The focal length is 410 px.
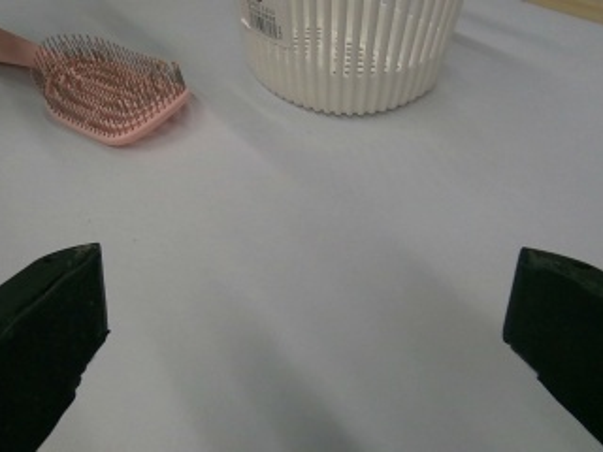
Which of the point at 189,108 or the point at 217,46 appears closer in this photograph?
the point at 189,108

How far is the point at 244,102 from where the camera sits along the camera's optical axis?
0.937ft

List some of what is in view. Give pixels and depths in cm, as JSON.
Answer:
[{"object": "basket", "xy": [353, 51], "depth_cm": 24.0}]

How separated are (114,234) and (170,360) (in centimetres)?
8.2

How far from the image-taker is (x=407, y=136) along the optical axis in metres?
0.262

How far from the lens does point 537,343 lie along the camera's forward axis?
3.41 inches

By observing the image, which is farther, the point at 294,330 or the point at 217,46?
the point at 217,46

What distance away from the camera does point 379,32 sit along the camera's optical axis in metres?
0.234

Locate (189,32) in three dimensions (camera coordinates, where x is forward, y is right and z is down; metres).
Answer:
(0.347, -0.098, -0.168)

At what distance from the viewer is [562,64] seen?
0.306 metres

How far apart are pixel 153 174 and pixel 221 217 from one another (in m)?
0.058

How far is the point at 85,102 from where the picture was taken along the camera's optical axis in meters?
0.271

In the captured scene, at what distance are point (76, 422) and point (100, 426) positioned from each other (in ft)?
0.035

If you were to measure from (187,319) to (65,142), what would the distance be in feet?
0.548

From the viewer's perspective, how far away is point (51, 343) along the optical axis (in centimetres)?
6.4

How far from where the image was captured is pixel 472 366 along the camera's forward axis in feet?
0.572

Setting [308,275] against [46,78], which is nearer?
[308,275]

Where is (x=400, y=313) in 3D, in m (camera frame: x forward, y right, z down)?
(0.189, 0.044, 0.039)
